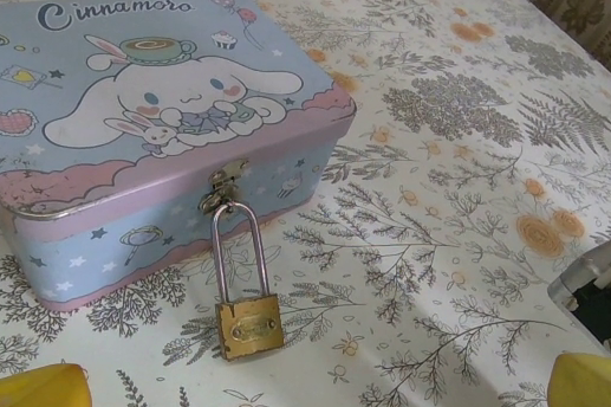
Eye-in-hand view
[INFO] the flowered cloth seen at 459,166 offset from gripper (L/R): Right: 11.9 cm
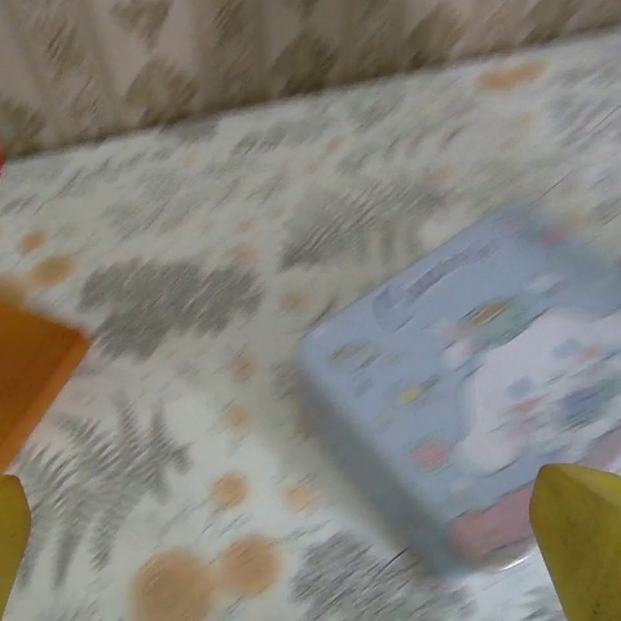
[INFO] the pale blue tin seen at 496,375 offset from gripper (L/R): Right: 10.4 cm
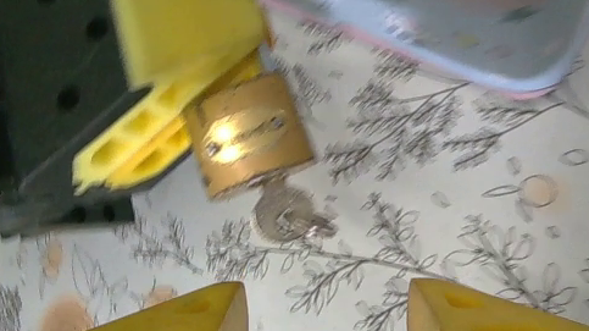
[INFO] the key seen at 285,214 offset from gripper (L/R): Left: 1.3 cm
